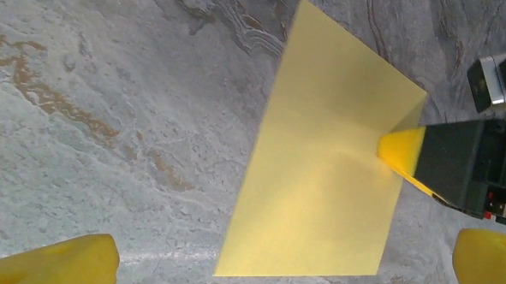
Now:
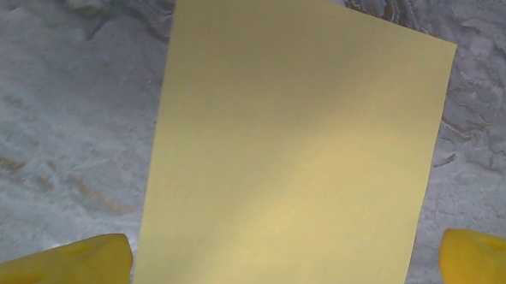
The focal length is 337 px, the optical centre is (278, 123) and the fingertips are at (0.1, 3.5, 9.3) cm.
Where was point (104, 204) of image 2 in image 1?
[172, 178]
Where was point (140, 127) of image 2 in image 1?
[212, 116]
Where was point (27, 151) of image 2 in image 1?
[124, 121]
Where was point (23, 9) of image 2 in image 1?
out of view
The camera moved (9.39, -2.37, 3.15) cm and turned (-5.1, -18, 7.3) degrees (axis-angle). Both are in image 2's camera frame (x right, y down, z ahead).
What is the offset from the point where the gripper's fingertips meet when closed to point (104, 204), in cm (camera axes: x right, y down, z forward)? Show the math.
Match in image 1: (172, 178)
Lens distortion: small
Corrected for the turn = (172, 178) rotated by (5.1, 18, -7.3) degrees = (287, 151)
Disparity in x = 287 - 104 = 183 px
Pixels from centre = 287 - 278 = 9 px
Depth = (focal length * move right - pixels from centre * move ahead) / disparity = (337 * 9.39 - 9 * 3.15) / 183 = (3164.43 - 28.35) / 183 = 3136.08 / 183 = 17.1 cm
Right of the camera = (x - centre x) * depth / focal length = (104 - 278) * 17.1 / 337 = -8.8 cm
Down from the camera = (y - centre y) * depth / focal length = (204 - 123) * 17.1 / 337 = 4.1 cm
Offset = (right, down, depth) - fingertips = (-8.8, 4.1, 17.1) - (0.1, 3.5, 9.3) = (-8.9, 0.6, 7.8) cm
If I closed now, would that point be between the fingertips? no
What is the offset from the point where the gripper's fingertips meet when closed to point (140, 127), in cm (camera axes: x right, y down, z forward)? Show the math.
Match in image 1: (212, 116)
Lens distortion: small
Corrected for the turn = (212, 116) rotated by (5.1, 18, -7.3) degrees = (316, 88)
Disparity in x = 316 - 140 = 176 px
Pixels from centre = 316 - 278 = 38 px
Depth = (focal length * move right - pixels from centre * move ahead) / disparity = (337 * 9.39 - 38 * 3.15) / 176 = (3164.43 - 119.7) / 176 = 3044.73 / 176 = 17.3 cm
Right of the camera = (x - centre x) * depth / focal length = (140 - 278) * 17.3 / 337 = -7.1 cm
Down from the camera = (y - centre y) * depth / focal length = (127 - 123) * 17.3 / 337 = 0.2 cm
Offset = (right, down, depth) - fingertips = (-7.1, 0.2, 17.3) - (0.1, 3.5, 9.3) = (-7.2, -3.3, 8.0) cm
If I closed now, would that point be between the fingertips? no
